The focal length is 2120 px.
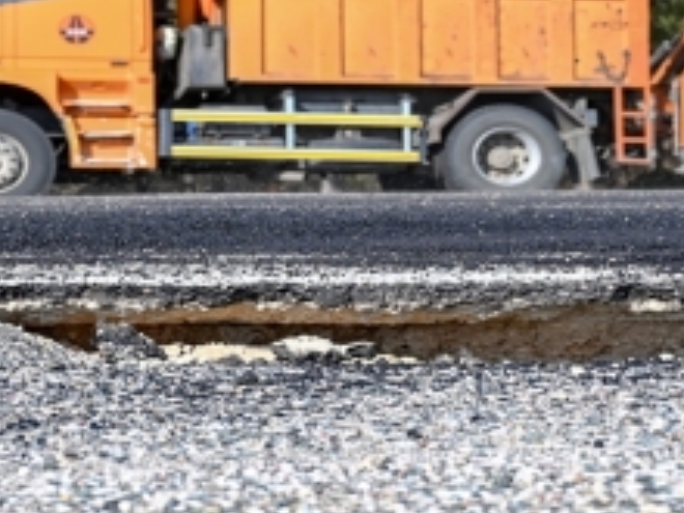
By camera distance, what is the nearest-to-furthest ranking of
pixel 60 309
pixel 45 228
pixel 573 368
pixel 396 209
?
pixel 573 368
pixel 60 309
pixel 45 228
pixel 396 209

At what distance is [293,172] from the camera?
1665 cm

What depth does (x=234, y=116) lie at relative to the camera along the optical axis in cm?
1596

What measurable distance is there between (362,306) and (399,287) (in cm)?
13

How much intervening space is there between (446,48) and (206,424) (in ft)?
40.7

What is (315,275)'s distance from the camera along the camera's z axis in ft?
21.4

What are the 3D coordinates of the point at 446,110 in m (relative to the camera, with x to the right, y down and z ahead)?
(0.80, -1.12, 16.30)

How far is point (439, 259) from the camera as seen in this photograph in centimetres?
710

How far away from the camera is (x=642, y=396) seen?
4398 mm

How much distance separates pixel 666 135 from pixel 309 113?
3164 millimetres

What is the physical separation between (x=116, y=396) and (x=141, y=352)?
4.87 feet

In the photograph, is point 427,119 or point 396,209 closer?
point 396,209

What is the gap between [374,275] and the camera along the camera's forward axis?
6551 mm

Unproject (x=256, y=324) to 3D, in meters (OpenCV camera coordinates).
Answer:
(-0.25, 0.20, 6.33)

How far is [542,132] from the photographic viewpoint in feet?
53.8

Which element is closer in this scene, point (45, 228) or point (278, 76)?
point (45, 228)

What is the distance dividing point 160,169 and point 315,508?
514 inches

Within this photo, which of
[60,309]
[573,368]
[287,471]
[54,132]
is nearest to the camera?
[287,471]

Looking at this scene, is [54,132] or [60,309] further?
[54,132]

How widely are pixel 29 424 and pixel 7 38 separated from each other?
11.4 meters

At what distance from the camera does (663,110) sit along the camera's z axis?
17235mm

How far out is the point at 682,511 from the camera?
3.06 metres

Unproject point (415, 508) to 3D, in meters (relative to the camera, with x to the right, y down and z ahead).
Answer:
(0.11, 0.37, 3.10)
